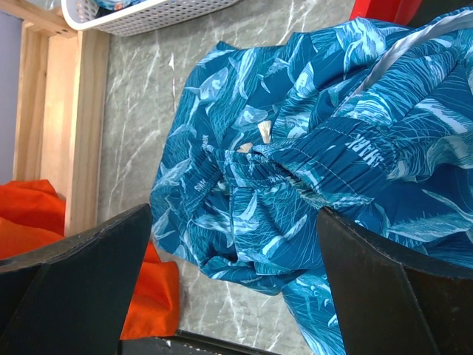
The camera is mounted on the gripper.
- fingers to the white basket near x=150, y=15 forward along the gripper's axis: 0.355 metres
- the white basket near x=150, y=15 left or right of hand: left
